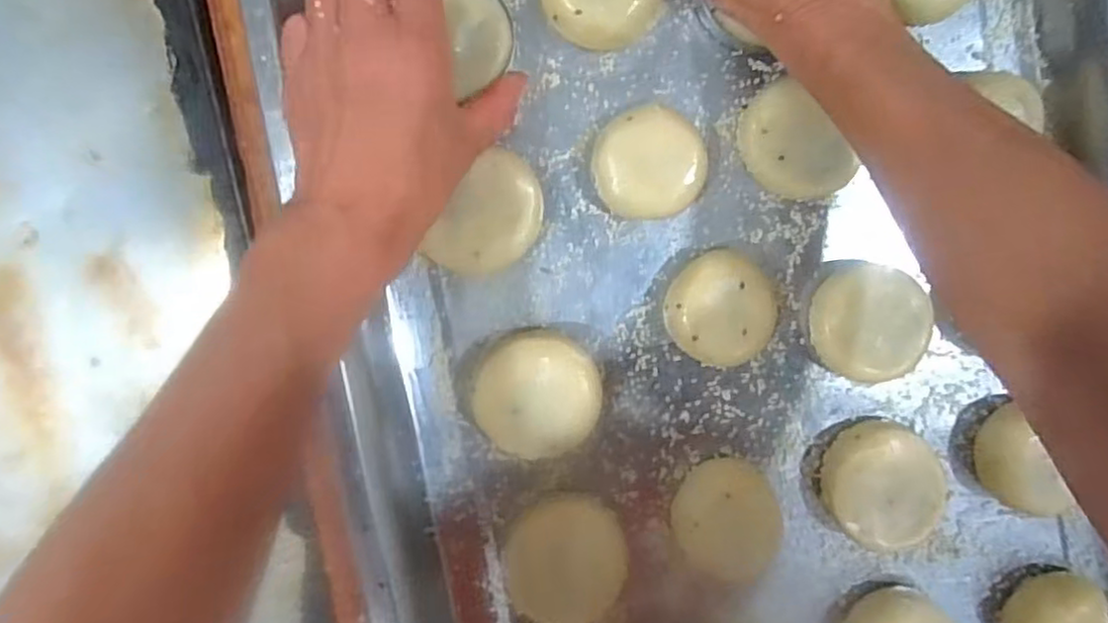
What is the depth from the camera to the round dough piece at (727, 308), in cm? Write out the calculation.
Edge pixels: (721, 248), (721, 369)
Actual size across the view ≈ 6.0 cm
Size in the image = 369 - 248 = 121 px
Focal length ≈ 680 px
Depth = focal length · actual size / size in the image = 680 · 6.0 / 121 = 33.7 cm
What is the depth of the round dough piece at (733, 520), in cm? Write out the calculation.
Edge pixels: (727, 457), (727, 583)
Actual size across the view ≈ 6.3 cm
Size in the image = 583 - 457 = 126 px
Depth = focal length · actual size / size in the image = 680 · 6.3 / 126 = 34.0 cm
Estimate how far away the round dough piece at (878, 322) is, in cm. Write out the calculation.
Edge pixels: (806, 322), (934, 322)
Actual size across the view ≈ 6.4 cm
Size in the image = 934 - 806 = 128 px
Depth = focal length · actual size / size in the image = 680 · 6.4 / 128 = 34.0 cm
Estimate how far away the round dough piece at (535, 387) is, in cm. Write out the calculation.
Edge pixels: (469, 397), (603, 397)
Actual size across the view ≈ 6.5 cm
Size in the image = 603 - 469 = 134 px
Depth = focal length · actual size / size in the image = 680 · 6.5 / 134 = 33.0 cm
